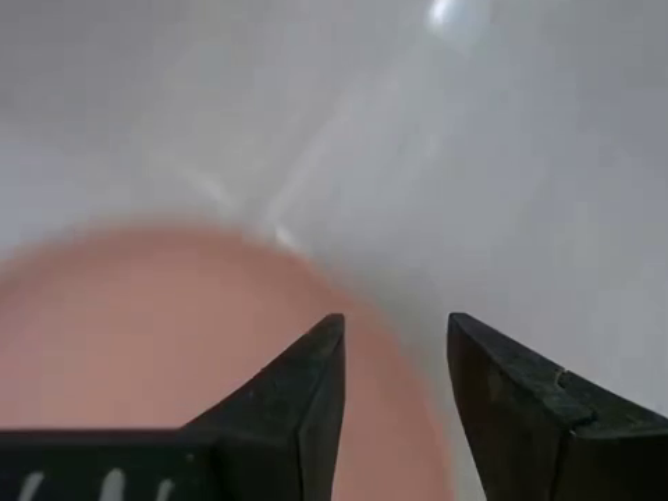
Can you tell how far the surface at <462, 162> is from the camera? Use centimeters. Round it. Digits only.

18

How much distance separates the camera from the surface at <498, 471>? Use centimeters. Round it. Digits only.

7

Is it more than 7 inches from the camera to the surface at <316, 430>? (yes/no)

No

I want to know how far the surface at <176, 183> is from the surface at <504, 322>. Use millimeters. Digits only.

142

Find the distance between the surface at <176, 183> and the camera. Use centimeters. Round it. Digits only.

18

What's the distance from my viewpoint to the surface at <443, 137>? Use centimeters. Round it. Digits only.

18

